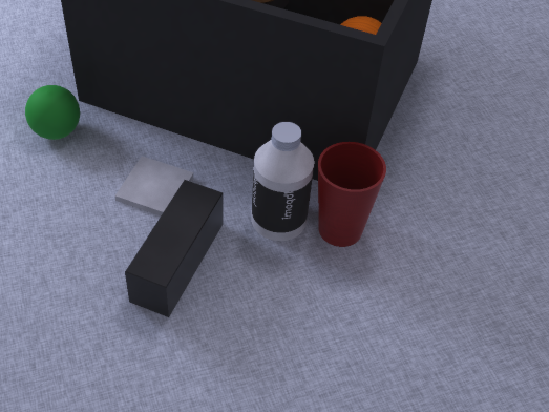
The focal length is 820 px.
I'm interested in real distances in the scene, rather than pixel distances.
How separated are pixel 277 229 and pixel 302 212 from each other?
34 mm

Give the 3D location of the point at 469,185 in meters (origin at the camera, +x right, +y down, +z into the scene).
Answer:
(0.232, -0.024, 1.001)

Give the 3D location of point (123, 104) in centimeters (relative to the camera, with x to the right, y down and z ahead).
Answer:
(-19.1, -12.8, 103.2)

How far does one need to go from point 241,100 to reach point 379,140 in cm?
19.2

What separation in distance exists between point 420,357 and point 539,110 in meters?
0.415

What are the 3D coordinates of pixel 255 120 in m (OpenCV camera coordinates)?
(-0.022, -0.100, 0.960)

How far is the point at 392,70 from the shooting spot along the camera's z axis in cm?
92.6

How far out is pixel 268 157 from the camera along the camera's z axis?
2.812 ft

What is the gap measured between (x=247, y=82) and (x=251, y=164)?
0.397ft

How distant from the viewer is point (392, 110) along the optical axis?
105.3cm

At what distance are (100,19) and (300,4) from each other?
0.309m

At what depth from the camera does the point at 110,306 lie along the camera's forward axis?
865 millimetres

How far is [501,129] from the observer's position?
1.064 metres

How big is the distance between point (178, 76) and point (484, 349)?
452 mm

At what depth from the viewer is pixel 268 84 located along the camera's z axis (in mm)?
911

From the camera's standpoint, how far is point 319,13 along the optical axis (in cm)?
112.8

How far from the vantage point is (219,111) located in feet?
3.192

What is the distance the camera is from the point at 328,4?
43.81 inches
